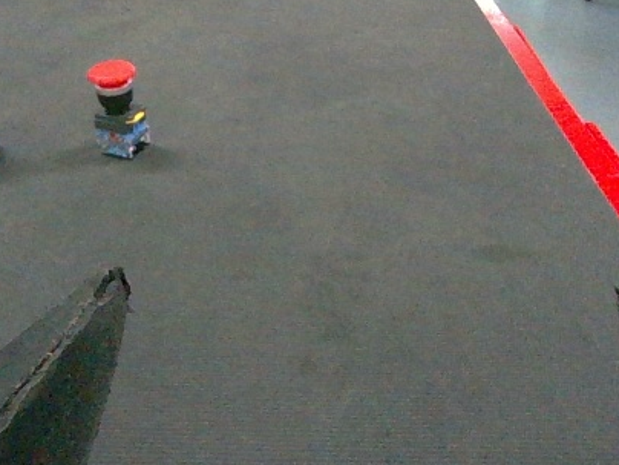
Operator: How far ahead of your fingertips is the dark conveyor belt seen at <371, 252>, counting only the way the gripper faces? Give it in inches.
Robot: 10.4in
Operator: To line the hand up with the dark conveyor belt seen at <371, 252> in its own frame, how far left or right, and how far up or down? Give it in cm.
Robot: 2.6cm right, 21.4cm down
